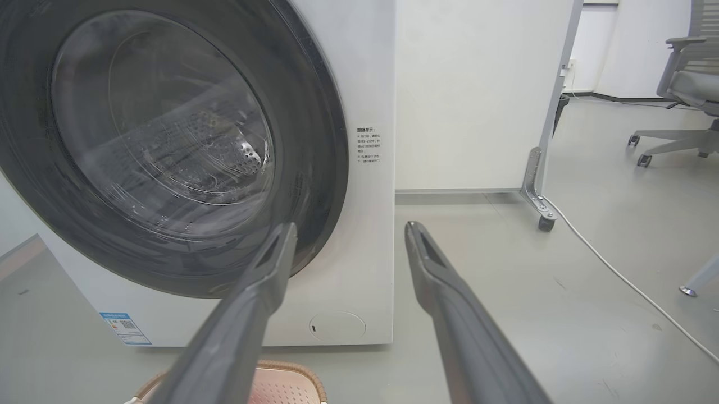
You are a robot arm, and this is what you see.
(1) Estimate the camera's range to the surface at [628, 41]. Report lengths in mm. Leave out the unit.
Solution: 2369
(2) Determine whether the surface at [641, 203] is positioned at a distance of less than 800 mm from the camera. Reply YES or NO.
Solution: NO
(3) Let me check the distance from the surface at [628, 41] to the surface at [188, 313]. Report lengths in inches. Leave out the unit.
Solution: 150.3
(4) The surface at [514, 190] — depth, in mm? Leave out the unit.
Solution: 1097
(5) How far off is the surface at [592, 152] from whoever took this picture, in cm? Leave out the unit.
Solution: 158.5
